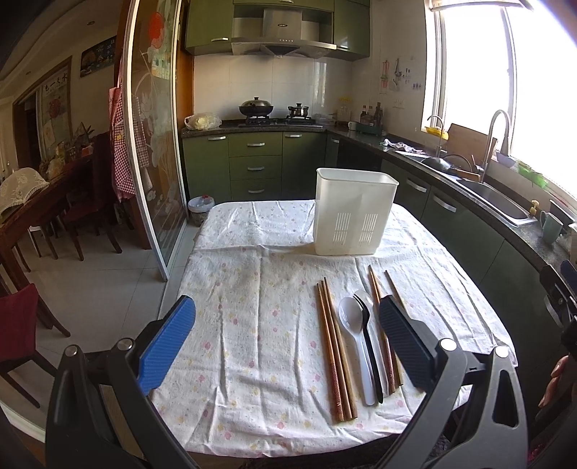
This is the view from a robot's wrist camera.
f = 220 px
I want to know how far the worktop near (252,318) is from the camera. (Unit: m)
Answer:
0.307 m
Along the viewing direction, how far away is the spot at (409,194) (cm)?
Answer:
93.1 cm
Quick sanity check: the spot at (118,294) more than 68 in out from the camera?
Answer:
No
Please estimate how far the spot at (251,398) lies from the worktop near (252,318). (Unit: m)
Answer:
0.124 m
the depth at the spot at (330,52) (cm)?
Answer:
165.1 cm
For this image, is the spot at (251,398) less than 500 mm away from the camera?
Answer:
Yes
